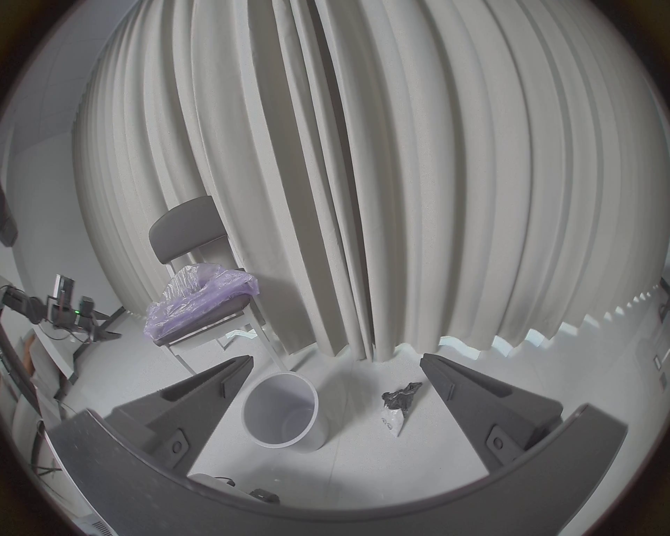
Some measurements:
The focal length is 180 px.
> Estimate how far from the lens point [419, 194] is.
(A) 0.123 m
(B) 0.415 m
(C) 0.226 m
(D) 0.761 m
B
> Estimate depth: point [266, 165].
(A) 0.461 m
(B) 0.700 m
A
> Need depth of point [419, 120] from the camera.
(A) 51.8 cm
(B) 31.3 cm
B
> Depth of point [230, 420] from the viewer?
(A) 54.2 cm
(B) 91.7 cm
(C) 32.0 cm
A
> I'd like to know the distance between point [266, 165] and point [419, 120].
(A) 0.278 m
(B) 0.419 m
B
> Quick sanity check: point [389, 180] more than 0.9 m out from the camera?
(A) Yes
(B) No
B
